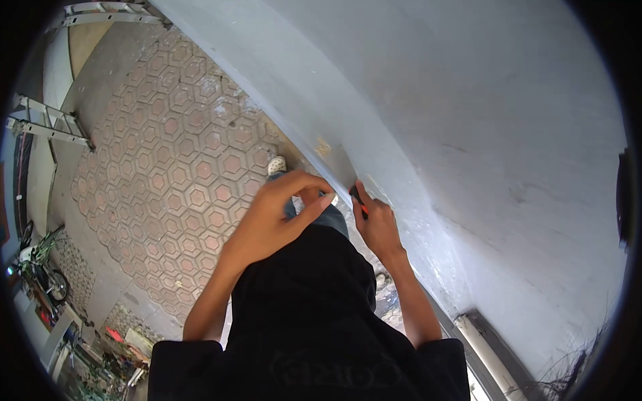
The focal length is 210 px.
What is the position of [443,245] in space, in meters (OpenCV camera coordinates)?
(0.404, 0.147, 0.587)

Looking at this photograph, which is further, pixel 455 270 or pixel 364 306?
pixel 455 270

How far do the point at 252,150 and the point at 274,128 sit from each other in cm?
18.7

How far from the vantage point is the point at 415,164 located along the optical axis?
420mm

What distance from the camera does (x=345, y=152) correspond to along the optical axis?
0.447 metres

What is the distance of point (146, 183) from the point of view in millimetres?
1116

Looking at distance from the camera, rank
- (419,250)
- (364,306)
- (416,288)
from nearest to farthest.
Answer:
(416,288)
(364,306)
(419,250)

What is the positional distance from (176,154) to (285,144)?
2.427 feet

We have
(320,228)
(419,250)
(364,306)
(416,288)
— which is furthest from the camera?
(419,250)

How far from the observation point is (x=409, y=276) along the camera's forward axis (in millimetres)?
350

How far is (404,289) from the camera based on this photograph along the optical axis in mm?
346

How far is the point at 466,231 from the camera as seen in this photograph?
0.375m

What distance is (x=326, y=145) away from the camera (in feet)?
1.481

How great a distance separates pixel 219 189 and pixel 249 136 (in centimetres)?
39.3

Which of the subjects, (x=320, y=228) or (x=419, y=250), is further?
(x=419, y=250)

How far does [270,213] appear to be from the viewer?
0.221 metres

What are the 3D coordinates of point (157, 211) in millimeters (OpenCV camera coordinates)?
(-1194, 78, 1179)

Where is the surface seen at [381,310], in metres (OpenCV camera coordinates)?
(0.227, 0.412, 0.677)

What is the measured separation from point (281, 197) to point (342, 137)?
269 millimetres

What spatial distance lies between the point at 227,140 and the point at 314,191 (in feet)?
3.633

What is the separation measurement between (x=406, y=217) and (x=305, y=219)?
39.1cm

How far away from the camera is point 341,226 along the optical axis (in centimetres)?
77.7
